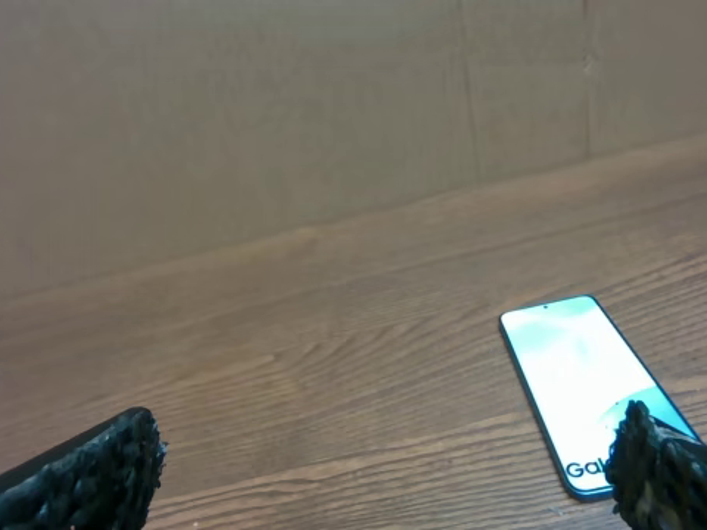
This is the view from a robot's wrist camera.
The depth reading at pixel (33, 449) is 389 mm.
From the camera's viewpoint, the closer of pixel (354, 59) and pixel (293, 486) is pixel (293, 486).
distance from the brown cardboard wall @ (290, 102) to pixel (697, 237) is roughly 445 mm
